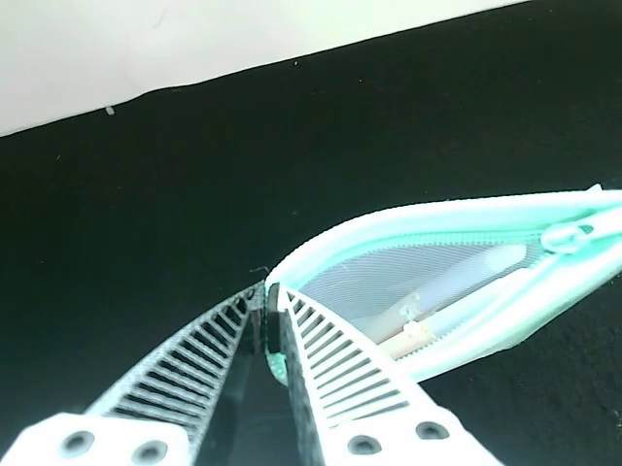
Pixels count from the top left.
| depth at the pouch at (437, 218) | 15.6cm. |
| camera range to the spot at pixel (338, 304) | 17.1cm. |
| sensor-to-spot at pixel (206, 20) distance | 27.7cm. |
